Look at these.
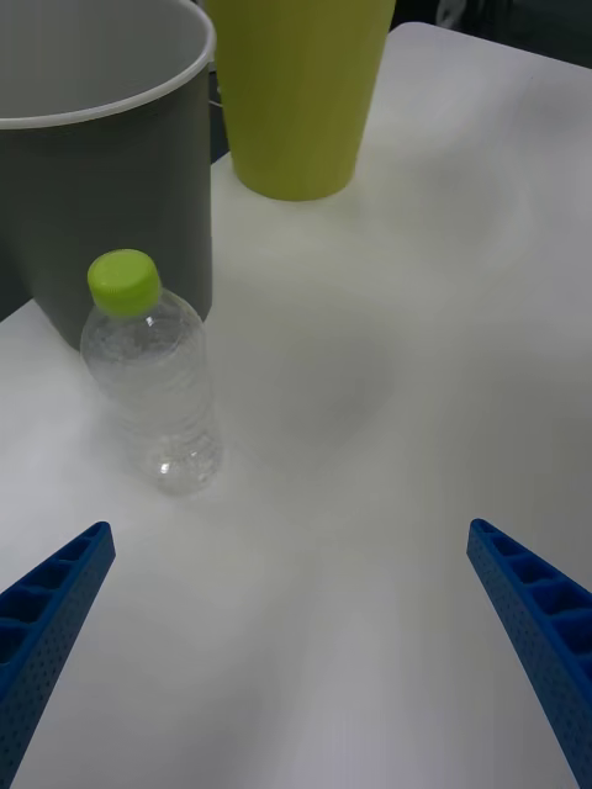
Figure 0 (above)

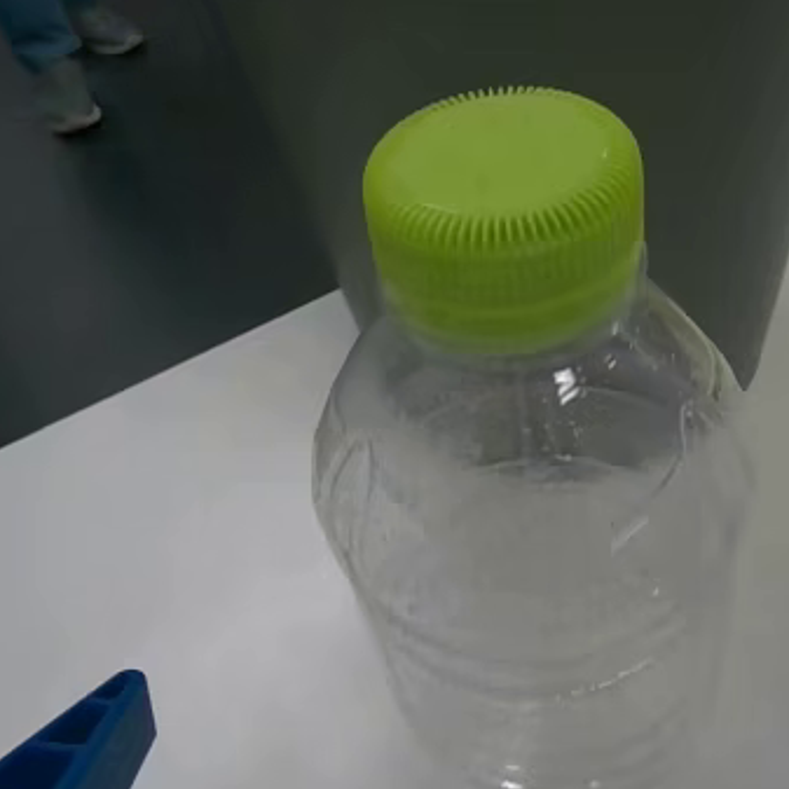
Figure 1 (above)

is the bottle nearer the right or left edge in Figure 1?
Right.

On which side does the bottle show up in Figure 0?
Left.

